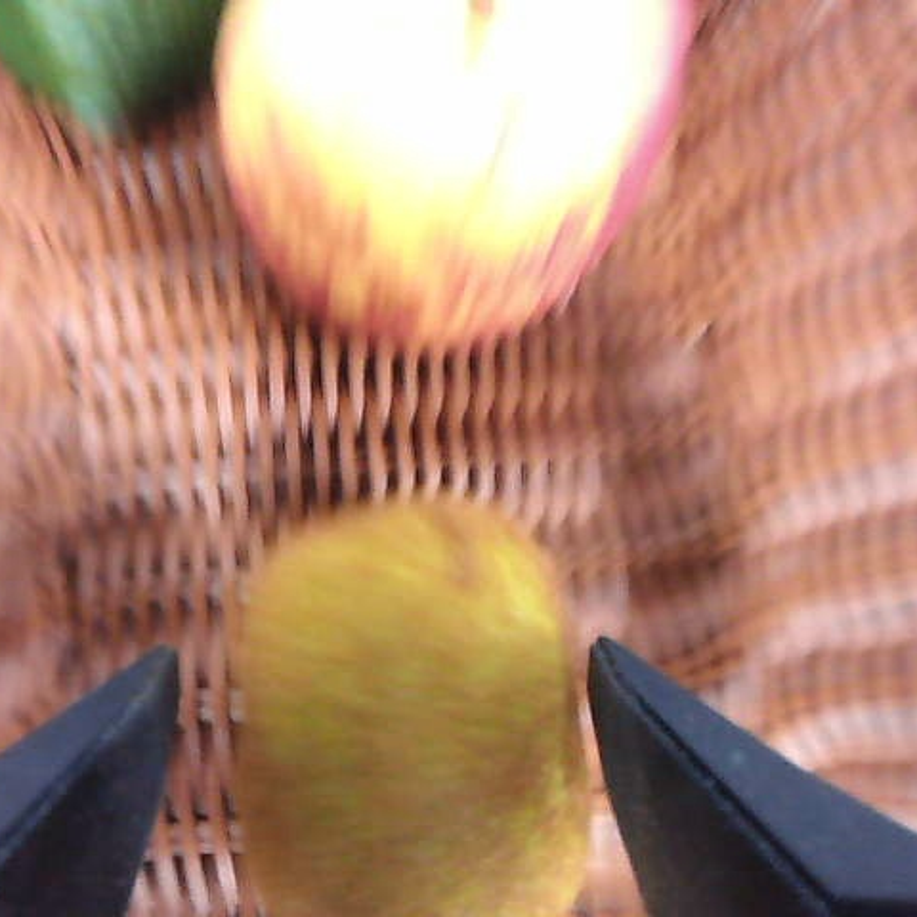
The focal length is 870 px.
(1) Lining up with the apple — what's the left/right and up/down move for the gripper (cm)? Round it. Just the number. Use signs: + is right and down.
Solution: [+1, -7]
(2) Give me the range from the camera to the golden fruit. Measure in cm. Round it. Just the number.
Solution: 12
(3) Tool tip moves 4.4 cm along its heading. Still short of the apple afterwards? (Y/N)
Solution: N.
